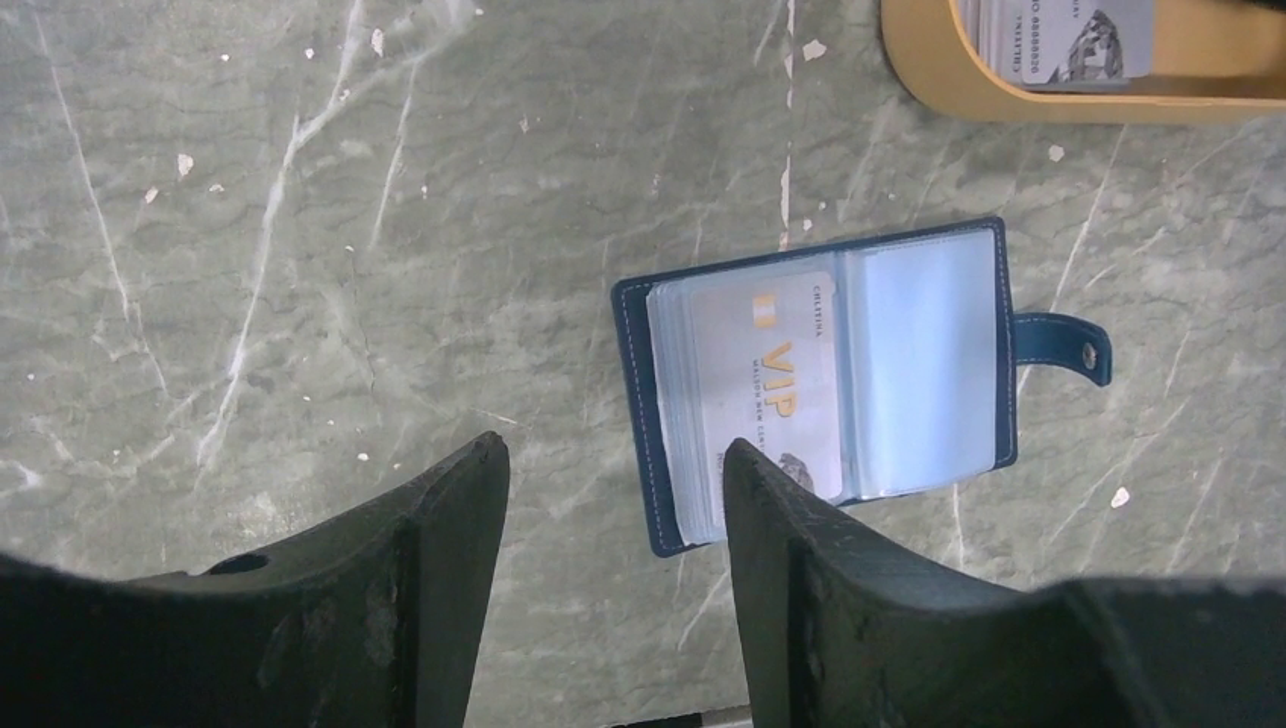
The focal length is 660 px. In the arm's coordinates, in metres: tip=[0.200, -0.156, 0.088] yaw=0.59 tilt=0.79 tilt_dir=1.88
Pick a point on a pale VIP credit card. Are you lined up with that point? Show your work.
Pale VIP credit card: at (762, 319)
Spot straight below the gripper: (561, 386)
Offset right in the image ~ 0.067 m
Offset up in the image ~ 0.023 m
Image right, in the arm's axes = (cos(yaw), sin(yaw)) = (cos(0.59), sin(0.59)) = (0.831, 0.556)
Image up, in the arm's axes = (-sin(yaw), cos(yaw)) = (-0.556, 0.831)
Move = offset right * image right + offset up * image up = 0.067 * (0.831, 0.556) + 0.023 * (-0.556, 0.831) = (0.043, 0.056) m
Target = tip + move = (0.200, -0.156) + (0.043, 0.056) = (0.243, -0.100) m
Distance to move = sqrt(0.043**2 + 0.056**2) = 0.071 m
Lined up (within 0.02 m)? 0.071 >= 0.02, so no
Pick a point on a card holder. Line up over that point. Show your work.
Card holder: at (934, 342)
Spot straight below the gripper: (561, 386)
Offset right in the image ~ 0.137 m
Offset up in the image ~ 0.014 m
Image right, in the arm's axes = (cos(yaw), sin(yaw)) = (cos(0.59), sin(0.59)) = (0.831, 0.556)
Image up, in the arm's axes = (-sin(yaw), cos(yaw)) = (-0.556, 0.831)
Move = offset right * image right + offset up * image up = 0.137 * (0.831, 0.556) + 0.014 * (-0.556, 0.831) = (0.106, 0.088) m
Target = tip + move = (0.200, -0.156) + (0.106, 0.088) = (0.306, -0.068) m
Distance to move = sqrt(0.106**2 + 0.088**2) = 0.138 m
Lined up before the move (within 0.02 m)? 0.138 >= 0.02, so no
